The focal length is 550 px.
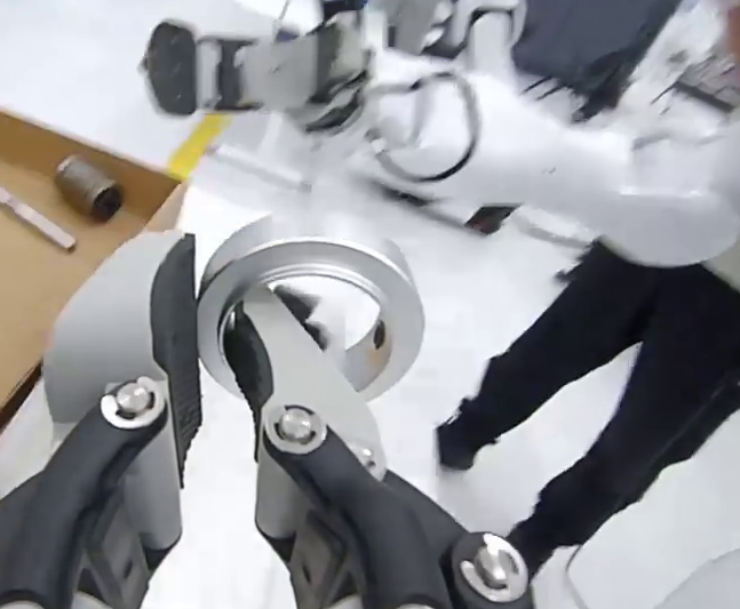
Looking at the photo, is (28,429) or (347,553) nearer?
(347,553)

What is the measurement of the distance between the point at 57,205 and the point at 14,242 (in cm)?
18.1

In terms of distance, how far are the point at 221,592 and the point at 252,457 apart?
0.11 metres

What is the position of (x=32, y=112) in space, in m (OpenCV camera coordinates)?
(-1.348, -0.794, 1.951)

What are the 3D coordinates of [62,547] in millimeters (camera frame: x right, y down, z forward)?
(-39, 32, 64)

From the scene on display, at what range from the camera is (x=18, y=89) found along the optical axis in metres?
2.04

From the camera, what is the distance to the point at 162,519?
89 millimetres

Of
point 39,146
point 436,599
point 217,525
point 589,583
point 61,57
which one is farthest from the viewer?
point 61,57

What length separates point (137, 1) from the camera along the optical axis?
3.62 metres

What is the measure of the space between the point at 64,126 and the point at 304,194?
3.576ft

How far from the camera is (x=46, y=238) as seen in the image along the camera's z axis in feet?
1.70

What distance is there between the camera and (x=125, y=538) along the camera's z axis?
0.08 meters

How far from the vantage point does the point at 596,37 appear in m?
4.33

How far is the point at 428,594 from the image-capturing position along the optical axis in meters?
0.07

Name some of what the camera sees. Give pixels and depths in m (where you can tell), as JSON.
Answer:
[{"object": "silver metal ring", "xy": [310, 313]}, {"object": "dark cylinder", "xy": [87, 187], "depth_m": 0.552}, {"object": "flat metal bar", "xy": [24, 211], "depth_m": 0.529}]

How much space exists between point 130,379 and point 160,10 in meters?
4.37

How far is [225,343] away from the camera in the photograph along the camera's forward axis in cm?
12.5

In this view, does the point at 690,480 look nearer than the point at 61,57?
Yes
